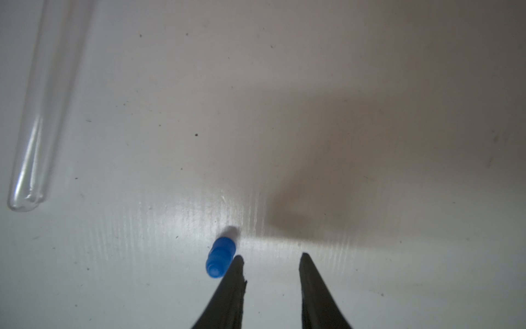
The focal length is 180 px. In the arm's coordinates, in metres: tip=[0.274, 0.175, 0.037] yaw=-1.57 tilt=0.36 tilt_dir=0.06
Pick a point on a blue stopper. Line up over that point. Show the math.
Blue stopper: at (222, 254)
Going straight down, the gripper lands at: (269, 233)
Gap right in the image ≈ -0.028 m
Gap up in the image ≈ -0.003 m
Image right, in the arm's axes = (cos(yaw), sin(yaw)) = (cos(-1.57), sin(-1.57)) = (0.001, -1.000)
Image up, in the arm's axes = (-sin(yaw), cos(yaw)) = (1.000, 0.001)
Move = gap right × image right + gap up × image up = -0.028 × (0.001, -1.000) + (-0.003) × (1.000, 0.001) = (-0.003, 0.028) m
Goal = tip + move = (0.274, 0.175) + (-0.003, 0.028) = (0.271, 0.203) m
Distance to move = √((-0.003)² + 0.028²) = 0.028 m
Lined up before the move (within 0.02 m)? 0.028 ≥ 0.02, so no
